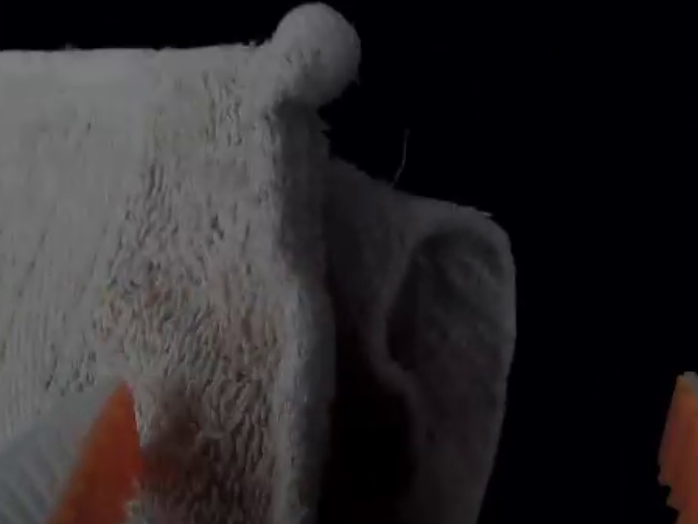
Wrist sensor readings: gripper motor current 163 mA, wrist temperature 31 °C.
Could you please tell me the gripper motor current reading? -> The gripper motor current is 163 mA.
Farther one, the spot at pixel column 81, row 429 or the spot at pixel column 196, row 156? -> the spot at pixel column 196, row 156
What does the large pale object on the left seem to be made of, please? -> Soft, fluffy fabric.
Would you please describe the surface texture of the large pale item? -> Fuzzy, with small ridges and tufts.
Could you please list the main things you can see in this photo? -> A pale fuzzy cloth and orange-tipped gripper fingers.
